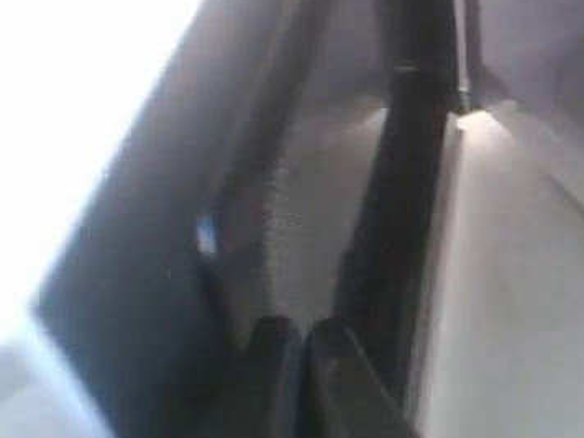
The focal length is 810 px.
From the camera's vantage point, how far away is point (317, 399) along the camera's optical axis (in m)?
0.095

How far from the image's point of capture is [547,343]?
1.174ft

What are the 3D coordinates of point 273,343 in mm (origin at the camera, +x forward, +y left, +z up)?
(107, 2, -16)

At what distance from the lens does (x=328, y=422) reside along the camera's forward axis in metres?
0.090

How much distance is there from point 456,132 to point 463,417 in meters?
0.190

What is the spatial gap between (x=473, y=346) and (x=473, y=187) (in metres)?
0.105

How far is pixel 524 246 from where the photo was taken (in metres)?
0.399

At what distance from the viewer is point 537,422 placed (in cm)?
33.2

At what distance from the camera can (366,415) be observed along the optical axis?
0.090 metres

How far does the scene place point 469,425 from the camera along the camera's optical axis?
336 mm

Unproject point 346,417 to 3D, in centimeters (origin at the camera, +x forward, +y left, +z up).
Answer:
(8.9, -0.6, -2.1)

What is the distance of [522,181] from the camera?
430 mm

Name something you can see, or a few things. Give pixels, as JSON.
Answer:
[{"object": "door", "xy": [107, 53]}]
